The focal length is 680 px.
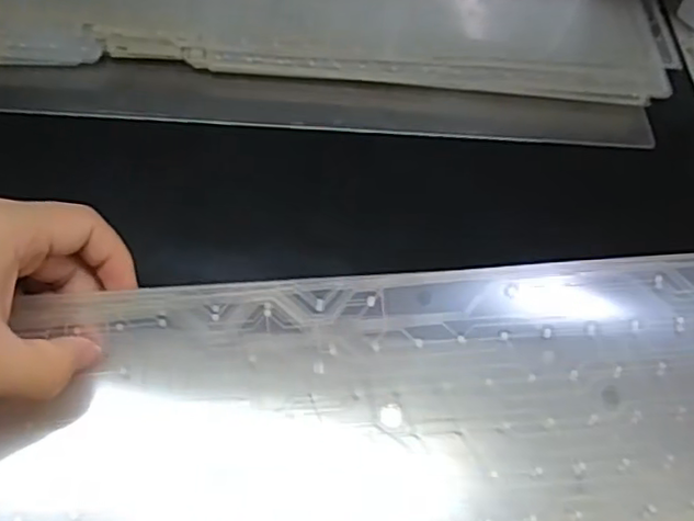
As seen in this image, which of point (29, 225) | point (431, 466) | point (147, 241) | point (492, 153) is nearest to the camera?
point (29, 225)

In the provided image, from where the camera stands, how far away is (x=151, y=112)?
39.6 cm

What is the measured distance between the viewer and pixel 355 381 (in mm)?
302

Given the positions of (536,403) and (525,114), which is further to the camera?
(525,114)

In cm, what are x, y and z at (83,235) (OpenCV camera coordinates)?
(-11.1, -1.1, 27.4)

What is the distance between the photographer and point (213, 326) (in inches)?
11.60

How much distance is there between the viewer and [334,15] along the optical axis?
41.6cm

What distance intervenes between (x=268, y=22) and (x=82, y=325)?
0.219 m

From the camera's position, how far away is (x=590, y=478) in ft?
0.989

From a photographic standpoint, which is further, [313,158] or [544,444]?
[313,158]

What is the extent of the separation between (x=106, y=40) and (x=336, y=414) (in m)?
0.261

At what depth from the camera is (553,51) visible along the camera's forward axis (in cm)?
42.0

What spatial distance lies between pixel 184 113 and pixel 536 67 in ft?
0.703

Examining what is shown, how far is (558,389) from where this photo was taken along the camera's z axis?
0.308m

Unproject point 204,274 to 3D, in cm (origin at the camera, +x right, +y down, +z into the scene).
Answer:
(-7.5, 0.7, 34.9)

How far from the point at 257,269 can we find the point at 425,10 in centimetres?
20.5

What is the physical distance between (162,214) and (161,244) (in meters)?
0.020

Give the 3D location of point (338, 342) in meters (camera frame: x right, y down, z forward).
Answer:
(-0.005, 0.035, 0.299)

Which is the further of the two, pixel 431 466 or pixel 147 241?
pixel 147 241

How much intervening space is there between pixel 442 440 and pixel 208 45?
0.258 meters

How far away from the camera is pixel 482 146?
0.411m

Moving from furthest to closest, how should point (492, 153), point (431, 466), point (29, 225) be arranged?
point (492, 153), point (431, 466), point (29, 225)

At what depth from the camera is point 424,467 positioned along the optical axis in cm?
29.4
